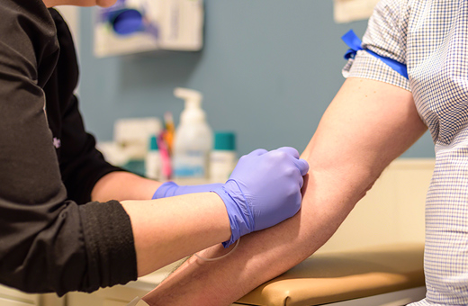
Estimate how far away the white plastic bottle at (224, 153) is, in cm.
155.0
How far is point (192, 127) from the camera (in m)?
1.597
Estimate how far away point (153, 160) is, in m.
1.709
